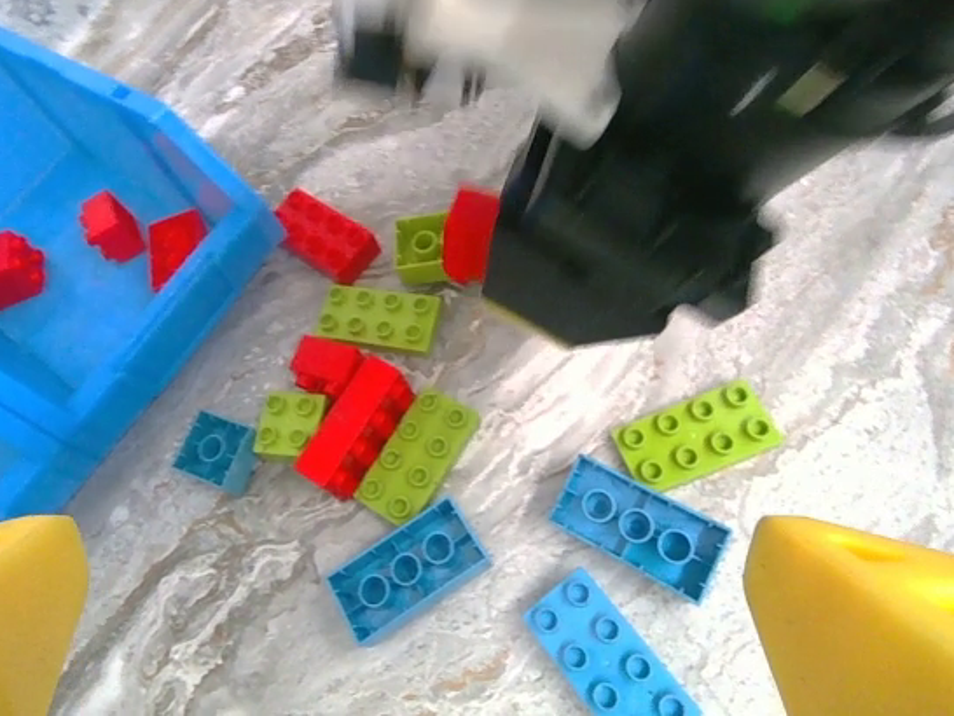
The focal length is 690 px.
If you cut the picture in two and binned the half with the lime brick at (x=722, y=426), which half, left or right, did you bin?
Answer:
right
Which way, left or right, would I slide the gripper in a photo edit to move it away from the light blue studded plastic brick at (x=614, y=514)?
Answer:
left
